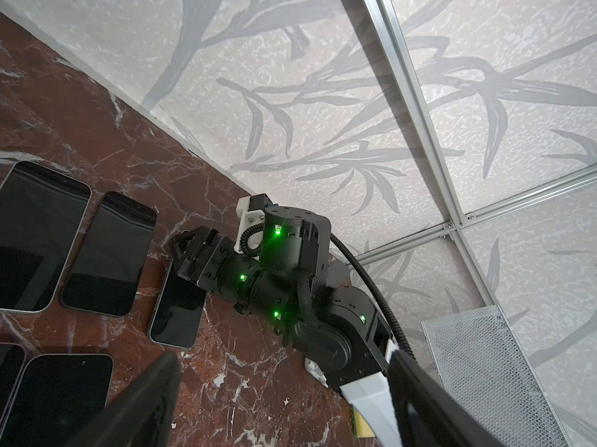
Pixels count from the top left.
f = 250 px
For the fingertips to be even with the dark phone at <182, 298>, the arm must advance twenty-two centimetres.
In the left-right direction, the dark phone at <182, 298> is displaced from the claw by fifteen centimetres left.
